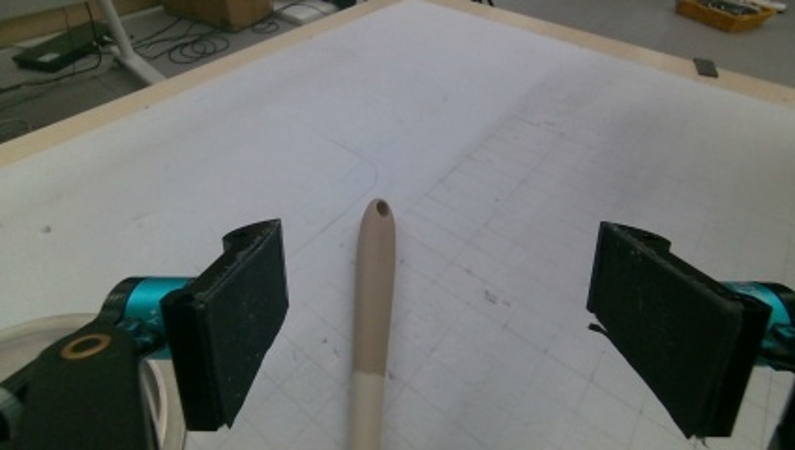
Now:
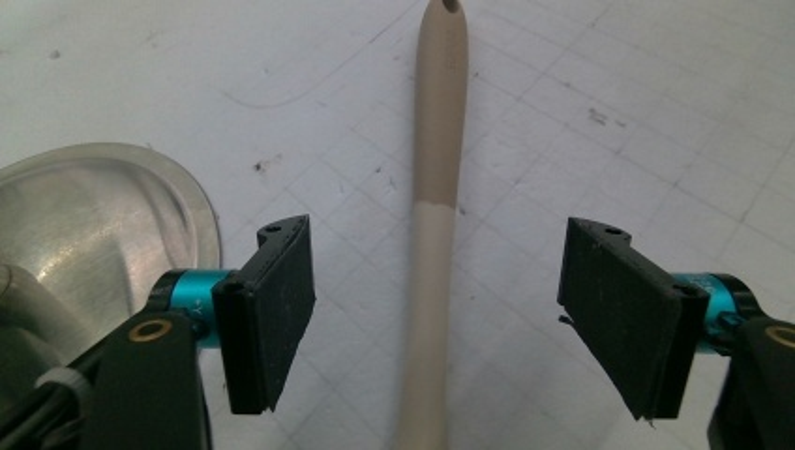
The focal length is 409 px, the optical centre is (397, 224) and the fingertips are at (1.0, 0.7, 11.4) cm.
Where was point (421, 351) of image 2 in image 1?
out of view
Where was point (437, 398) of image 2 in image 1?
out of view
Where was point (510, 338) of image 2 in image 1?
out of view
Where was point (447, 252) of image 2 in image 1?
[379, 411]
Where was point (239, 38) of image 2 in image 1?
[215, 222]
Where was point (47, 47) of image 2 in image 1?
[40, 222]
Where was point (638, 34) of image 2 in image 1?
[517, 233]
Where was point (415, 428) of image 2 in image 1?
out of view
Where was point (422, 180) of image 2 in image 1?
[360, 351]
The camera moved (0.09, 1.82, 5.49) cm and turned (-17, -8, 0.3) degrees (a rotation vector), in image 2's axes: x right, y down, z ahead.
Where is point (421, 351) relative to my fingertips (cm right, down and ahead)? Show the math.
In image 1: out of view, so can't triangulate
Depth ≈ 13.5 cm
Right of the camera = (x - centre x) · depth / focal length = (421 - 397) · 13.5 / 409 = 0.8 cm
Down from the camera = (y - centre y) · depth / focal length = (351 - 224) · 13.5 / 409 = 4.2 cm
From the fingertips = (right, down, depth) - fingertips = (0.8, 4.2, 13.5) - (1.0, 0.7, 11.4) = (-0.2, 3.5, 2.1) cm
Between the fingers? no
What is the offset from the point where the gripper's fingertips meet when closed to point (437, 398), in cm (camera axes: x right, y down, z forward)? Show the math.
In image 1: out of view, so can't triangulate
Depth ≈ 12.9 cm
Right of the camera = (x - centre x) · depth / focal length = (437 - 397) · 12.9 / 409 = 1.3 cm
Down from the camera = (y - centre y) · depth / focal length = (398 - 224) · 12.9 / 409 = 5.5 cm
From the fingertips = (right, down, depth) - fingertips = (1.3, 5.5, 12.9) - (1.0, 0.7, 11.4) = (0.3, 4.8, 1.5) cm
Between the fingers? no
